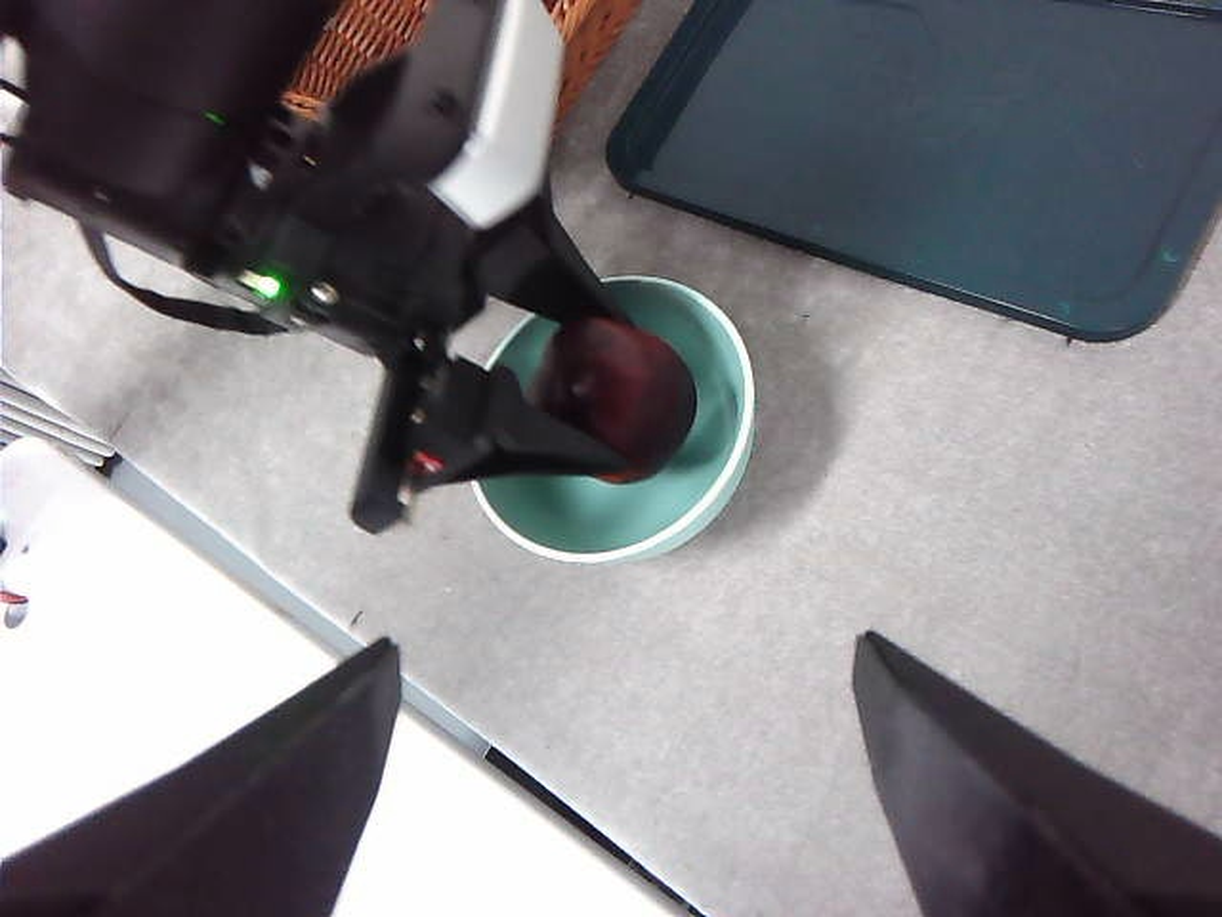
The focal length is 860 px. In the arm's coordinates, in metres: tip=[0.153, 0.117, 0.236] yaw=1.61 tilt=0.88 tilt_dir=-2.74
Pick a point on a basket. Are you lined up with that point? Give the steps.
Basket: at (590, 29)
Where the gripper would land if it went straight down: (862, 783)
Offset right in the picture ≈ -0.092 m
Offset up in the picture ≈ 0.359 m
Picture right, in the arm's axes = (cos(yaw), sin(yaw)) = (cos(1.61), sin(1.61)) = (-0.039, 0.999)
Picture up, in the arm's axes = (-sin(yaw), cos(yaw)) = (-0.999, -0.039)
Move = offset right * picture right + offset up * picture up = -0.092 * (-0.039, 0.999) + 0.359 * (-0.999, -0.039) = (-0.355, -0.106) m
New position = tip + move = (0.153, 0.117) + (-0.355, -0.106) = (-0.202, 0.011) m
Distance to move = sqrt((-0.355)^2 + (-0.106)^2) = 0.370 m
Lined up (within 0.02 m)? 0.370 >= 0.02, so no
